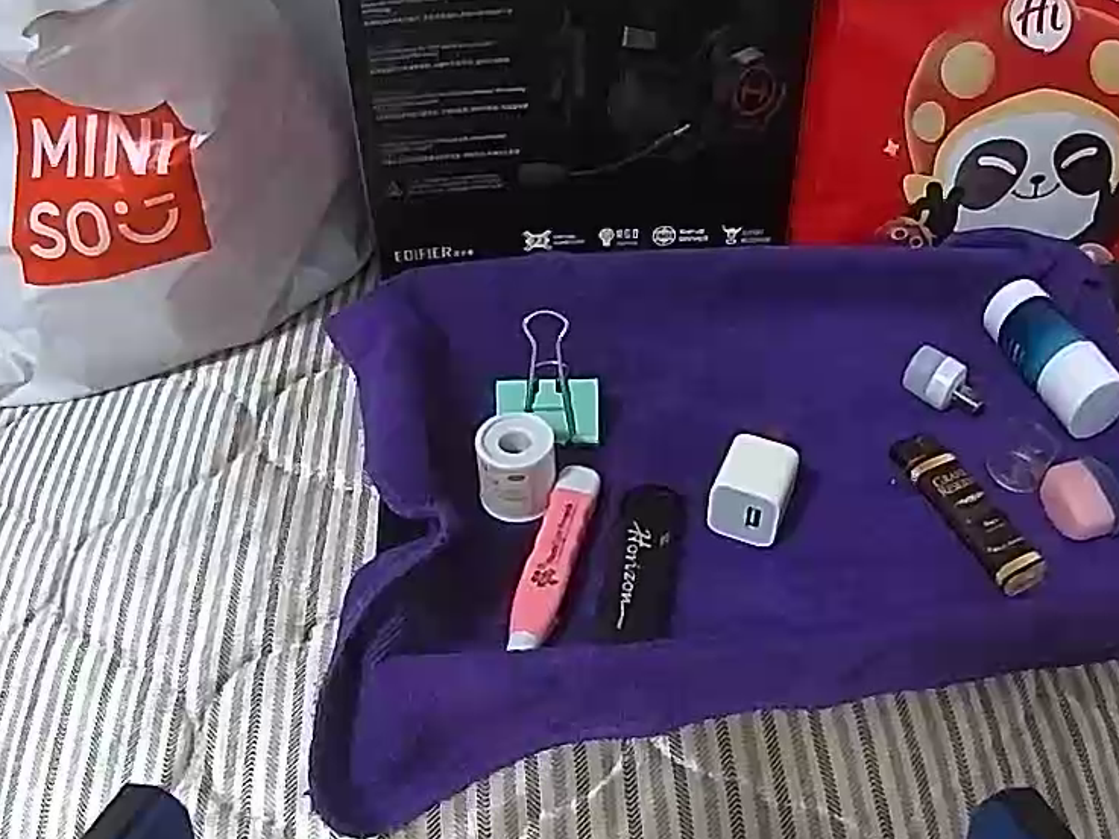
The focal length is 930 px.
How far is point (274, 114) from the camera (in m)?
0.344
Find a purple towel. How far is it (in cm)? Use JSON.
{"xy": [709, 348], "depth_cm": 40.9}
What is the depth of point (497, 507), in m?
0.346
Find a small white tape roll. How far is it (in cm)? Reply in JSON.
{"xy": [515, 443], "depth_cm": 34.2}
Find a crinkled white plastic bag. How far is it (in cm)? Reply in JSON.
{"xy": [110, 163], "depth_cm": 30.6}
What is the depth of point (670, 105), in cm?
39.3
